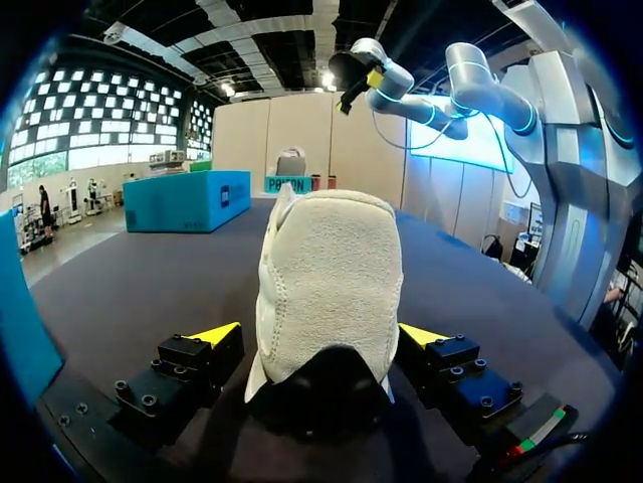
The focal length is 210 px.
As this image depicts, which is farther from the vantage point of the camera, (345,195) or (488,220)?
(488,220)

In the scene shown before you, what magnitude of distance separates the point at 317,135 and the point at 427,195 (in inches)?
54.31

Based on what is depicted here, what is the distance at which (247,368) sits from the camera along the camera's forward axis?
0.419 ft

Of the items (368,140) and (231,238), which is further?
(368,140)

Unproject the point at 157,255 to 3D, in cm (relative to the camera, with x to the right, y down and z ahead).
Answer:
(-29.3, 1.5, 30.3)

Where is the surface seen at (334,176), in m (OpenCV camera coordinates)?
(0.146, -0.700, 2.045)

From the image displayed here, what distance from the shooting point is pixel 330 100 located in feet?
6.445

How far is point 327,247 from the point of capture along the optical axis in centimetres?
6.6

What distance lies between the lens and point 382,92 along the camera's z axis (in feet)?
1.619

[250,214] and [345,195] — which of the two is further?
[250,214]

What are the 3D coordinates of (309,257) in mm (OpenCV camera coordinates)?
(-3, 3, 66)

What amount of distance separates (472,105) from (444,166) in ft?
6.820

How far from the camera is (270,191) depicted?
71.35 inches

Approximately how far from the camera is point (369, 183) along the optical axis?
86.06 inches

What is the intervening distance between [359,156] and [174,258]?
2.174 m

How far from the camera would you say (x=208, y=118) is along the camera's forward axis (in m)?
5.035

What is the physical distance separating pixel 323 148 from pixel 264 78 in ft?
13.075

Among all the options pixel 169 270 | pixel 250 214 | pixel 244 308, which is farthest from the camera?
pixel 250 214

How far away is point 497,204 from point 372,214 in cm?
307.4

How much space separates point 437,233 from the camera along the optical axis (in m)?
0.541

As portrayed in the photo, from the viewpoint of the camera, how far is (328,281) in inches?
2.56

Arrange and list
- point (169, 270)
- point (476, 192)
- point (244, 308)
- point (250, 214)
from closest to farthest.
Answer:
point (244, 308) → point (169, 270) → point (250, 214) → point (476, 192)

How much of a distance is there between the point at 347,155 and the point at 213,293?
2.226 meters
